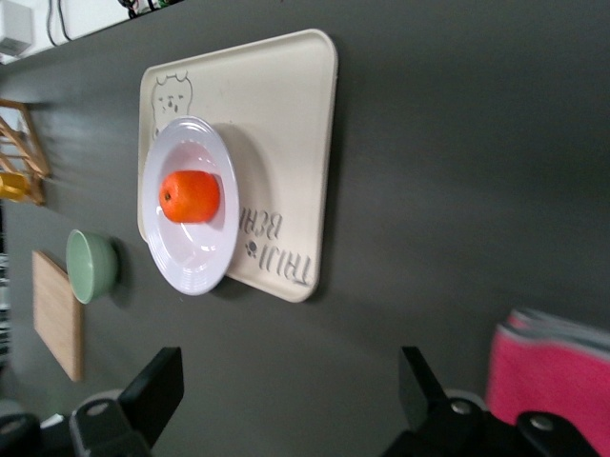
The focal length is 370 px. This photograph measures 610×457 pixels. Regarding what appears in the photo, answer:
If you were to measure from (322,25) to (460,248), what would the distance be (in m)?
0.243

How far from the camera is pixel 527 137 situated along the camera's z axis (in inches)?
9.61

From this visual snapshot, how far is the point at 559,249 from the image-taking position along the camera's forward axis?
23.7cm

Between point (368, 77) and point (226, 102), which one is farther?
point (226, 102)

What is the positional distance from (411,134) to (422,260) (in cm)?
10.2

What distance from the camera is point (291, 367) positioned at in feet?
1.332

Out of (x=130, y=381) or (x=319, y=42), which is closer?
(x=319, y=42)

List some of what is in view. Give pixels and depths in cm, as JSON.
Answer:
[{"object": "orange", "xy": [189, 197], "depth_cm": 43.0}, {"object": "tray", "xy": [287, 114], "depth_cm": 38.2}, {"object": "plate", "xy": [182, 262], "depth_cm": 49.5}]

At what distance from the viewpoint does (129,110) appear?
62.5 cm

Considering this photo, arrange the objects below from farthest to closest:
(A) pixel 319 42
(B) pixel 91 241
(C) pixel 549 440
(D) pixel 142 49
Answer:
(B) pixel 91 241, (D) pixel 142 49, (A) pixel 319 42, (C) pixel 549 440

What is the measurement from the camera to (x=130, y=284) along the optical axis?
0.664 metres

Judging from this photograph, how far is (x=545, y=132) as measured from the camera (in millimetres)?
238

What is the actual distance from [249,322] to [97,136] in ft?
1.735

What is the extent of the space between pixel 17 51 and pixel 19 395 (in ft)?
3.939

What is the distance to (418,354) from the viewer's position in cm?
13.9

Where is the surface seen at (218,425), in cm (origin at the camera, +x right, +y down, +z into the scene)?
(-12.3, 27.0, 50.6)

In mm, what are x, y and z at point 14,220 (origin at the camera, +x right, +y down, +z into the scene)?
(-985, -32, 1227)

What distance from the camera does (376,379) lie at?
33.4 cm
